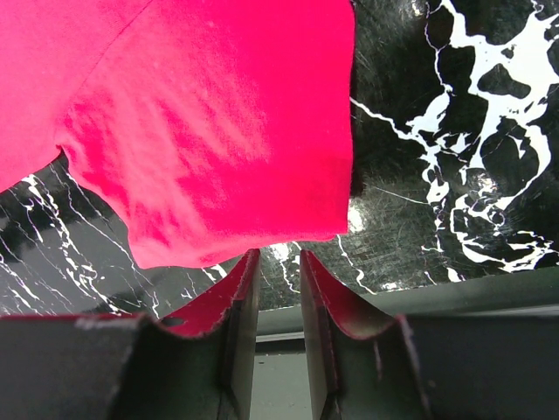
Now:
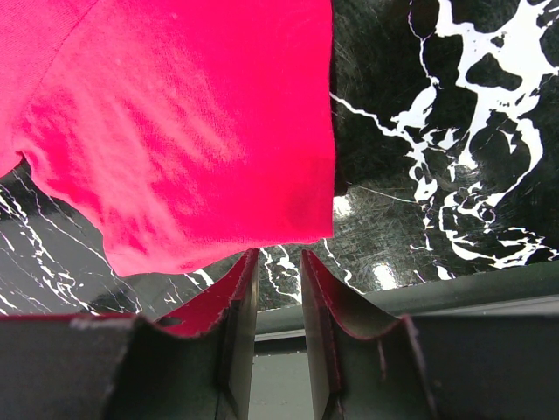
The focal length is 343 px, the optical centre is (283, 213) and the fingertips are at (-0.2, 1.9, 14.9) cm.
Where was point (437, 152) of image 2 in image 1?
[449, 156]
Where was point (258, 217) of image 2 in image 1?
[277, 213]
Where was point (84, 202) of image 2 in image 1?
[113, 195]
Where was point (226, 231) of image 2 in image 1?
[247, 225]
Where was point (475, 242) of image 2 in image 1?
[485, 245]
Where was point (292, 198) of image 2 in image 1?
[310, 196]
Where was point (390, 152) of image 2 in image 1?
[405, 155]
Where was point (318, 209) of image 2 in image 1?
[335, 207]
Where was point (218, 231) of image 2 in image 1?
[239, 225]
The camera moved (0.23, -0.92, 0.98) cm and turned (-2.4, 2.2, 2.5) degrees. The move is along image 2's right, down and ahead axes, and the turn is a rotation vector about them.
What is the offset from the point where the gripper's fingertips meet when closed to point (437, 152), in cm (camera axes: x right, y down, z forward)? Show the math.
Match in image 1: (449, 156)
Lens distortion: small
Corrected for the turn = (449, 156) rotated by (2.4, -2.2, -2.5) degrees = (431, 135)
Shift in y = 135 - 152 = -17 px
Pixels from centre = 135 - 213 = -78 px
Depth = (focal length * move down - pixels from centre * move ahead) / shift = (343 * (-0.92) - (-78) * 0.98) / (-17) = (-315.56 - (-76.44)) / (-17) = -239.12 / (-17) = 14.1 cm
Right of the camera = (x - centre x) * depth / focal length = (437 - 283) * 14.1 / 343 = 6.3 cm
Down from the camera = (y - centre y) * depth / focal length = (152 - 213) * 14.1 / 343 = -2.5 cm
From the fingertips = (right, down, depth) - fingertips = (6.3, -2.5, 14.1) - (-0.2, 1.9, 14.9) = (6.5, -4.4, -0.8) cm
Between the fingers? no
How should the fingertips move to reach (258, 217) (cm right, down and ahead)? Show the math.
Match in image 1: (277, 213)
Lens distortion: small
Corrected for the turn = (277, 213) rotated by (2.4, -2.2, -2.5) degrees = (263, 199)
Shift in y = 199 - 217 = -18 px
Pixels from centre = 199 - 213 = -14 px
Depth = (focal length * move down - pixels from centre * move ahead) / shift = (343 * (-0.92) - (-14) * 0.98) / (-18) = (-315.56 - (-13.72)) / (-18) = -301.84 / (-18) = 16.8 cm
Right of the camera = (x - centre x) * depth / focal length = (258 - 283) * 16.8 / 343 = -1.2 cm
Down from the camera = (y - centre y) * depth / focal length = (217 - 213) * 16.8 / 343 = 0.2 cm
From the fingertips = (right, down, depth) - fingertips = (-1.2, 0.2, 16.8) - (-0.2, 1.9, 14.9) = (-1.0, -1.7, 1.9) cm
Between the fingers? no
